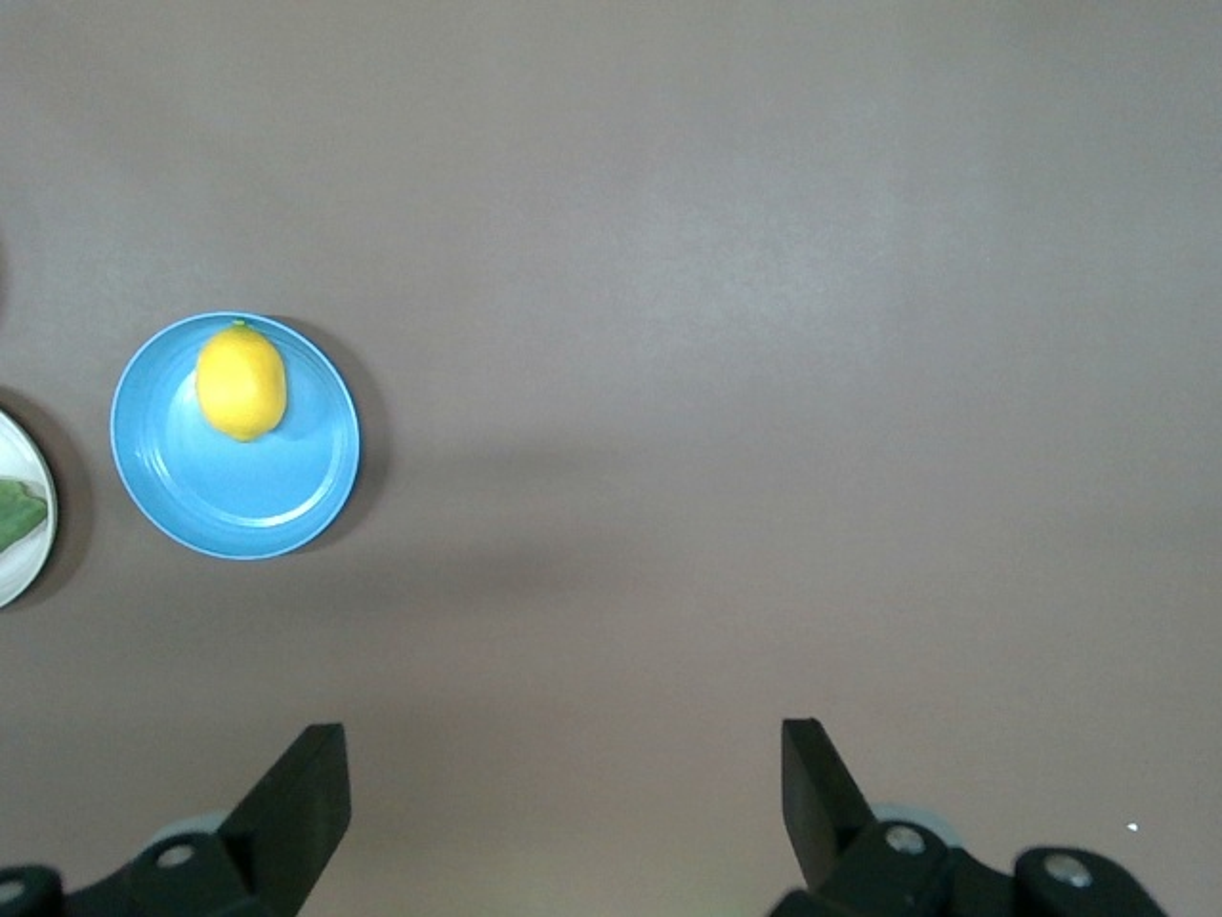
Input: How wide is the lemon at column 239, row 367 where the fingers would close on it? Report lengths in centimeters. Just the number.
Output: 7.6
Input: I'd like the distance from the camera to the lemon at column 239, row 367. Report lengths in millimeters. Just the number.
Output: 544
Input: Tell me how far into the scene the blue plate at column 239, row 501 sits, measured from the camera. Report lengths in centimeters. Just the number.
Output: 60.5
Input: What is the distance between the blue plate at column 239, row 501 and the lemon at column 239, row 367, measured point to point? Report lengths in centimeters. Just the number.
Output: 12.3
